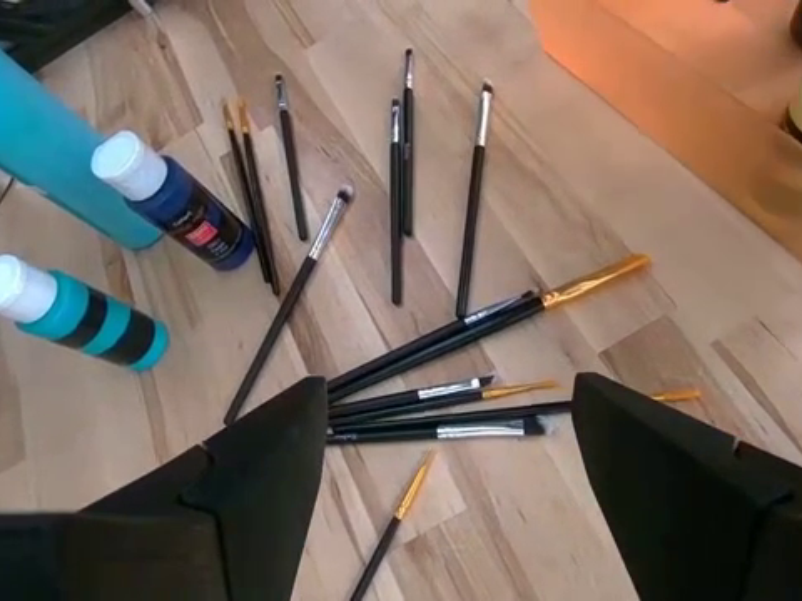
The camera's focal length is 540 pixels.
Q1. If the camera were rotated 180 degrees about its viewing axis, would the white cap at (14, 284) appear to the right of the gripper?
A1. yes

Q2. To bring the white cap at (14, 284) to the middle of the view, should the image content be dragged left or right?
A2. right

